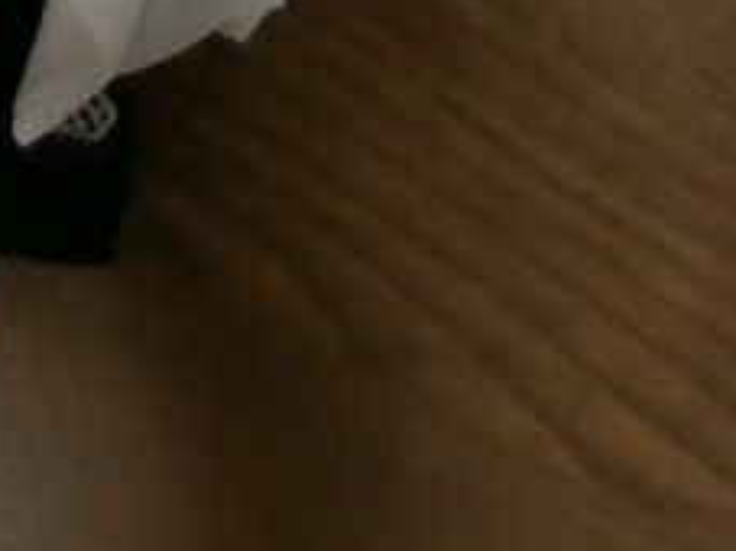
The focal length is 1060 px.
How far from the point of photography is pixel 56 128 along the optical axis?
0.222m

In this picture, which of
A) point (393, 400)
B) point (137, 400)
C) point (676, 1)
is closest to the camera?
point (137, 400)

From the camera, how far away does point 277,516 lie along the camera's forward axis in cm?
25.8

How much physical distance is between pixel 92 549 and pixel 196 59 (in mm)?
120

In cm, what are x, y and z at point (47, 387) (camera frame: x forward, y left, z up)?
(23.7, 7.5, -2.6)

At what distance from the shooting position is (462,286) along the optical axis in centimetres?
27.6

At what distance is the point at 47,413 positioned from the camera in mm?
237

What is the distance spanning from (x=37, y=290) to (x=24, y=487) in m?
0.047

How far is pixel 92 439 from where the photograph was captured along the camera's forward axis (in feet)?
0.791

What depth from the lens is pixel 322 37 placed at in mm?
264

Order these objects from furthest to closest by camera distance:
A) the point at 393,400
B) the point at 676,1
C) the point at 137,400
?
1. the point at 676,1
2. the point at 393,400
3. the point at 137,400

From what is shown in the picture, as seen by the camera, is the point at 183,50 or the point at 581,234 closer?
the point at 183,50

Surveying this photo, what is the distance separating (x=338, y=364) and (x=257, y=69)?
75 mm

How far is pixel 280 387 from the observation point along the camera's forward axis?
25.8 centimetres

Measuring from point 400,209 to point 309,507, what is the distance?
0.253 feet

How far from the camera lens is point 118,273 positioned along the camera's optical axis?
244mm

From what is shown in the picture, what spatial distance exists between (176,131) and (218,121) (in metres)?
0.011

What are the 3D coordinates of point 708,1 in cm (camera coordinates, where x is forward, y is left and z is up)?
(30.4, -8.7, 7.2)

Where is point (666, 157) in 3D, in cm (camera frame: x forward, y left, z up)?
(29.8, -7.5, 3.1)

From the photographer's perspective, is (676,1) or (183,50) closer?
(183,50)

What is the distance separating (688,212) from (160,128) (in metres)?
0.142

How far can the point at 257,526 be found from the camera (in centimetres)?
25.6
